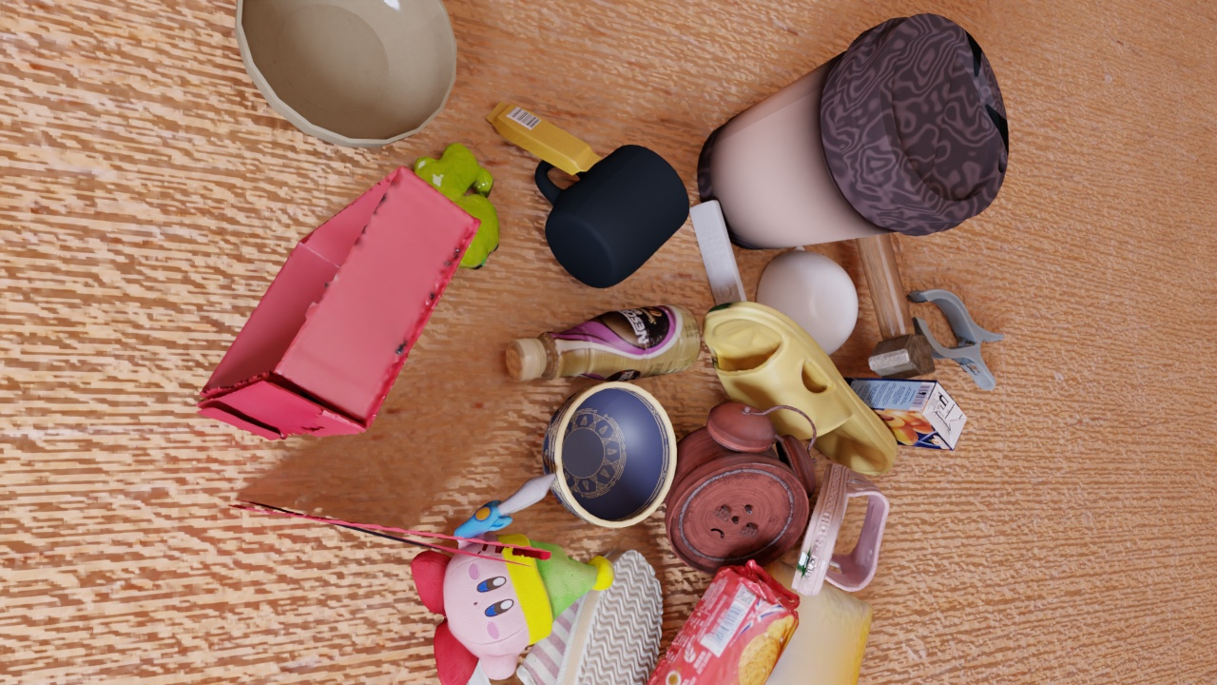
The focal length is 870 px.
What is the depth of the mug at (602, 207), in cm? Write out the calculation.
Opposite edges: (547, 216), (688, 216)
Real size across the line of sight ~ 11.5 cm
Apparent size = 688 - 547 = 141 px
Depth = focal length * real size / apparent size = 870 * 11.5 / 141 = 71.0 cm
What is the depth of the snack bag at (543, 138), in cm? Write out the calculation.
Opposite edges: (492, 110), (592, 166)
Real size across the line of sight ~ 9.1 cm
Apparent size = sqrt((592 - 492)**2 + (166 - 110)**2) = 115 px
Depth = focal length * real size / apparent size = 870 * 9.1 / 115 = 68.8 cm
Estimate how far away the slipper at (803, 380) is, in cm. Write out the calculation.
Opposite edges: (705, 318), (896, 456)
Real size across the line of sight ~ 21.6 cm
Apparent size = sqrt((896 - 705)**2 + (456 - 318)**2) = 236 px
Depth = focal length * real size / apparent size = 870 * 21.6 / 236 = 79.6 cm
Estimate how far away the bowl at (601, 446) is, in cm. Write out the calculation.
Opposite edges: (609, 382), (609, 527)
Real size across the line of sight ~ 11.7 cm
Apparent size = 527 - 382 = 145 px
Depth = focal length * real size / apparent size = 870 * 11.7 / 145 = 70.2 cm
